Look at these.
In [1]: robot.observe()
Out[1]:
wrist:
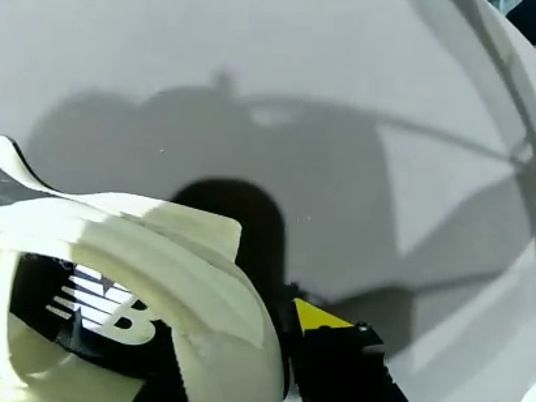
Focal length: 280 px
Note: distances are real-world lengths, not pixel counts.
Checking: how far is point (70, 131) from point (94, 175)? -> 3.2 centimeters
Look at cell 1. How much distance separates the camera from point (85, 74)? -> 12.3 centimeters
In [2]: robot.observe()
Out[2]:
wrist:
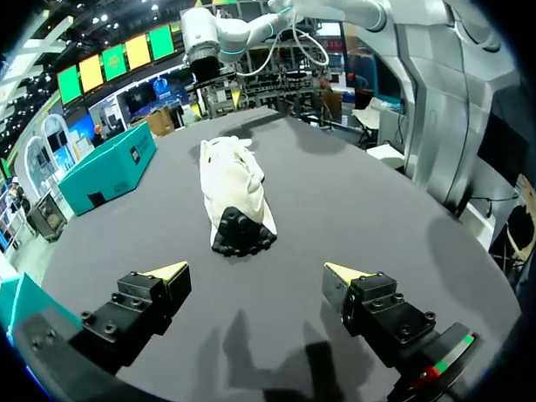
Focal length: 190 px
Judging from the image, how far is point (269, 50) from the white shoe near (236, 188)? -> 263.5 centimeters
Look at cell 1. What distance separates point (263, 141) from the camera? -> 14.9 centimeters
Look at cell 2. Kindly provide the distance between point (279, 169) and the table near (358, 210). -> 19.1 centimeters
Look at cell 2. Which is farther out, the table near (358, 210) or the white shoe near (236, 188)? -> the table
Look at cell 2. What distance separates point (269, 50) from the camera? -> 187.6 centimeters
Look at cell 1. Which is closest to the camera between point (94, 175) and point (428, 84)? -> point (94, 175)
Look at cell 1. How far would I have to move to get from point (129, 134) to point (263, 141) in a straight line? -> 7.4 centimeters
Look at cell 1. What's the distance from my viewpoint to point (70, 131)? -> 12.3 centimeters
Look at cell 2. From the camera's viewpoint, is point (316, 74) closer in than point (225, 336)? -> no
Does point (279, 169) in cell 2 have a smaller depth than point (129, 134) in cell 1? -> no
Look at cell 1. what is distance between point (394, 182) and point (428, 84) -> 8.9 centimeters
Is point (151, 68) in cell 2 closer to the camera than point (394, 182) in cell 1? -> no
